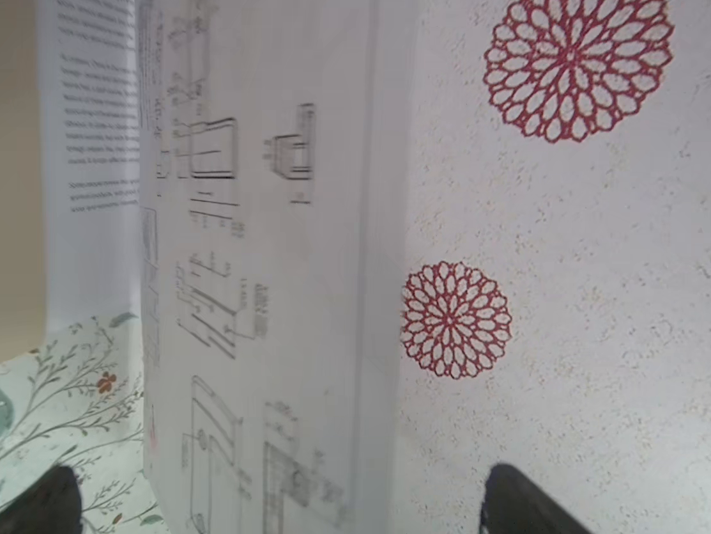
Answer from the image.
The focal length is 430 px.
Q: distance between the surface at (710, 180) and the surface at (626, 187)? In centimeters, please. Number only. 7.8
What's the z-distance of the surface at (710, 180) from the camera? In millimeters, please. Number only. 570
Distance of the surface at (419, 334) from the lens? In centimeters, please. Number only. 70.8
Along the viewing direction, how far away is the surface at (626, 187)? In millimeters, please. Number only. 596
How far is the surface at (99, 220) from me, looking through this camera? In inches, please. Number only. 9.4
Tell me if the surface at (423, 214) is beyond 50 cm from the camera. Yes
